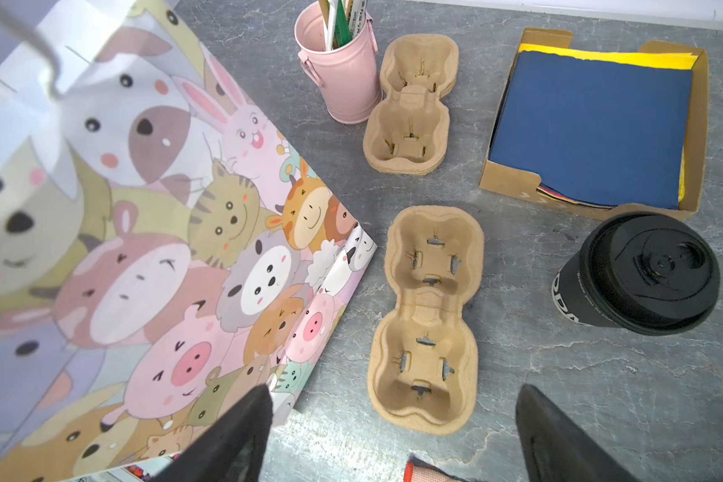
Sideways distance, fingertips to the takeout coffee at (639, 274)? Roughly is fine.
right by 18 cm
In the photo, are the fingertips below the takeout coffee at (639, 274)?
yes
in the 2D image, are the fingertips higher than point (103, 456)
yes
